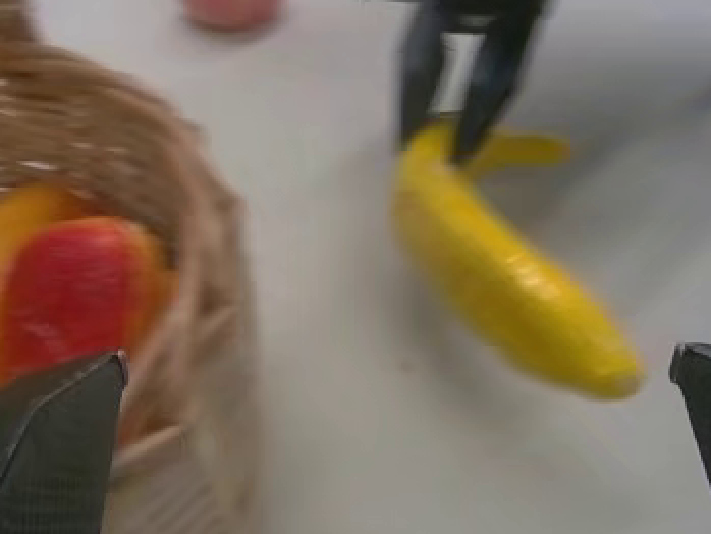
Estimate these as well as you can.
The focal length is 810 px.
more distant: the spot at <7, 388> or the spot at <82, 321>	spot at <82, 321>
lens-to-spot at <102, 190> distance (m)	0.272
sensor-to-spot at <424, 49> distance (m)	0.312
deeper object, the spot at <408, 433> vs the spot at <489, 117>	spot at <489, 117>
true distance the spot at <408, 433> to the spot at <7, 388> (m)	0.187
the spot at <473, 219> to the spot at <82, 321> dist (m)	0.137
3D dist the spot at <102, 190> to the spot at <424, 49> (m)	0.132
